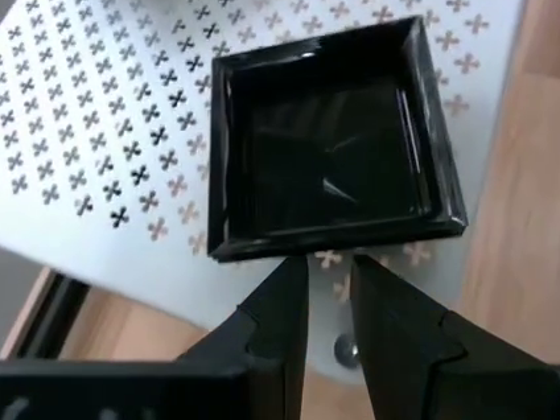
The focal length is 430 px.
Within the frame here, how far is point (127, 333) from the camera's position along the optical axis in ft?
0.919

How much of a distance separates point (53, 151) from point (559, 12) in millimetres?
324

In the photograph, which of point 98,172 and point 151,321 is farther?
point 151,321

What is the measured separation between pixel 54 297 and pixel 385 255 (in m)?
0.250

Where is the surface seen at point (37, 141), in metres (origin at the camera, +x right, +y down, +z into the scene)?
(-0.094, -0.027, 0.169)

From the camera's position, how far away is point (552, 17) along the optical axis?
0.282 meters

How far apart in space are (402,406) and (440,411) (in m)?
0.014

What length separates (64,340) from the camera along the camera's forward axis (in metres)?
0.289

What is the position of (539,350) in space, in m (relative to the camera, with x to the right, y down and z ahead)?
(0.136, 0.074, 0.219)

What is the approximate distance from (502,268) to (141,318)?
0.223 meters

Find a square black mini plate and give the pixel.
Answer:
(332,147)

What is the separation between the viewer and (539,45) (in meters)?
0.278

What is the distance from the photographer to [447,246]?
0.115m

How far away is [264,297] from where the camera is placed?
8.0cm

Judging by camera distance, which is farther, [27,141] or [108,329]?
[108,329]

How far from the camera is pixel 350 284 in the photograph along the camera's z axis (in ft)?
0.358

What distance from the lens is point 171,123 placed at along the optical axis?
156 millimetres

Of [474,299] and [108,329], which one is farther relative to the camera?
[108,329]
